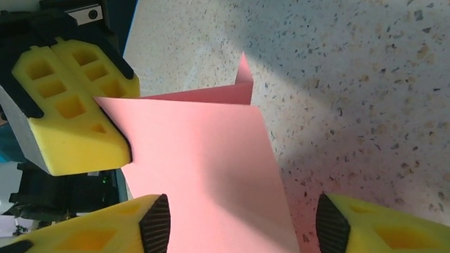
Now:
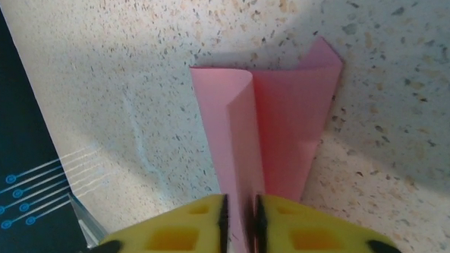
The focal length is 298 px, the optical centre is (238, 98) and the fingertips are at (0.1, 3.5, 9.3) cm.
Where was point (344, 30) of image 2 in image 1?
out of view
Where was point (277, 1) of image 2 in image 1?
[419, 46]
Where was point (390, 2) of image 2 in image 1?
out of view
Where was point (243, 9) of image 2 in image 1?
[382, 37]
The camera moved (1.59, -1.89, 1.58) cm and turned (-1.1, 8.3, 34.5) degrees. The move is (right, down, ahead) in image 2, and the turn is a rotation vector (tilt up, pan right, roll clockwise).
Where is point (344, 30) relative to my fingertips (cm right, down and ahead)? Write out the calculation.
Match in image 1: out of view, so can't triangulate
Estimated depth ≈ 9.2 cm
Right of the camera = (x − centre x) × depth ÷ focal length = (344 − 238) × 9.2 ÷ 298 = 3.3 cm
Down from the camera = (y − centre y) × depth ÷ focal length = (30 − 98) × 9.2 ÷ 298 = -2.1 cm
From the fingertips = (right, down, depth) − fingertips = (3.3, -2.1, 9.2) − (0.1, 3.5, 9.3) = (3.2, -5.6, -0.1) cm
Between the fingers? no
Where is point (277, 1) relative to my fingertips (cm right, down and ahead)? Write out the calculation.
Match in image 1: (419, 46)
Lens distortion: small
Corrected for the turn = (419, 46) rotated by (1.1, -8.3, -34.5) degrees = (310, -32)
Disparity in x = 310 − 277 = 33 px
Pixels from centre = 310 − 238 = 72 px
Depth = (focal length × move right − pixels from centre × move ahead) ÷ disparity = (298 × 1.59 − 72 × 1.58) ÷ 33 = (473.82 − 113.76) ÷ 33 = 360.06 ÷ 33 = 10.9 cm
Right of the camera = (x − centre x) × depth ÷ focal length = (277 − 238) × 10.9 ÷ 298 = 1.4 cm
Down from the camera = (y − centre y) × depth ÷ focal length = (1 − 98) × 10.9 ÷ 298 = -3.5 cm
From the fingertips = (right, down, depth) − fingertips = (1.4, -3.5, 10.9) − (0.1, 3.5, 9.3) = (1.3, -7.0, 1.6) cm
Between the fingers? no
